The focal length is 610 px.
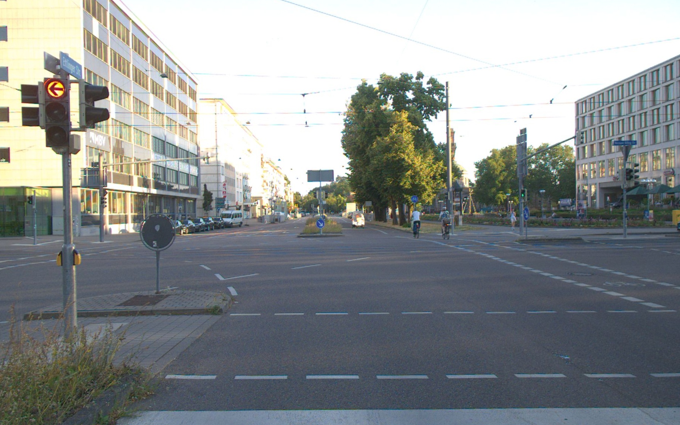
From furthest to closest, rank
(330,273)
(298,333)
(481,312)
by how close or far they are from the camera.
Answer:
(330,273) > (481,312) > (298,333)

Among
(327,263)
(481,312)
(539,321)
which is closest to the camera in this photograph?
(539,321)

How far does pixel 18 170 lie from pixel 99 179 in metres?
11.6

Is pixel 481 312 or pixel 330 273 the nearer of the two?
pixel 481 312

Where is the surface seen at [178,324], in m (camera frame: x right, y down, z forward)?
(-2.32, 1.54, 8.72)

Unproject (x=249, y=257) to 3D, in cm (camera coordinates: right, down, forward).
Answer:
(-327, 156, 2197)

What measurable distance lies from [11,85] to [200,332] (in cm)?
5267

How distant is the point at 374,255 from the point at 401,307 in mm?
11319

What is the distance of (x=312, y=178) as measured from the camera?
46283 mm

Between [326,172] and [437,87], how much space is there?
25139 mm

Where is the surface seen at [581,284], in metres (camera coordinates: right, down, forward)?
(5.35, 1.51, 13.47)

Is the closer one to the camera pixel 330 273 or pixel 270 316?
pixel 270 316

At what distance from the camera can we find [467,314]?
9.65 m

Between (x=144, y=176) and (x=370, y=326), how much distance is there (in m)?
66.4

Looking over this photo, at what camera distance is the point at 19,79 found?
5218cm

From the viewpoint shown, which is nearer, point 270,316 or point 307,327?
point 307,327

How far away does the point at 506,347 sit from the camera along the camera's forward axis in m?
7.38

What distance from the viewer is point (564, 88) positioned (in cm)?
2178

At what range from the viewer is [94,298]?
11187 millimetres

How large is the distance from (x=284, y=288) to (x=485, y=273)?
5661 millimetres

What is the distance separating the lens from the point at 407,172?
2219 inches

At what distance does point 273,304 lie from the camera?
35.2 feet

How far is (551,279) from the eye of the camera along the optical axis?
47.4 feet
